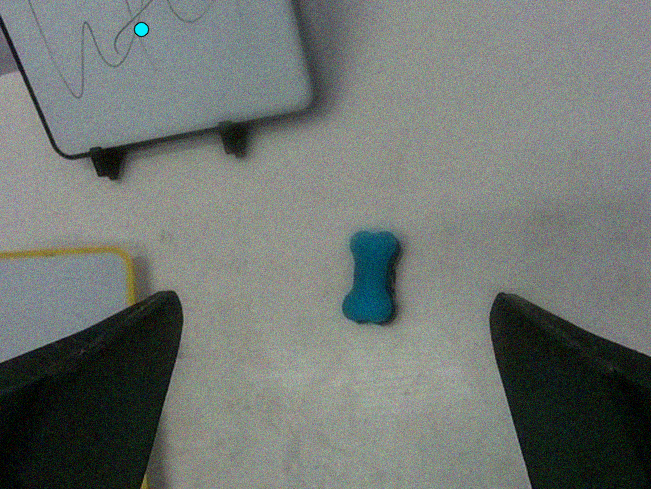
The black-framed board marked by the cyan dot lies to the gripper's left.
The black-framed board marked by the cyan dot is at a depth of 470 mm.
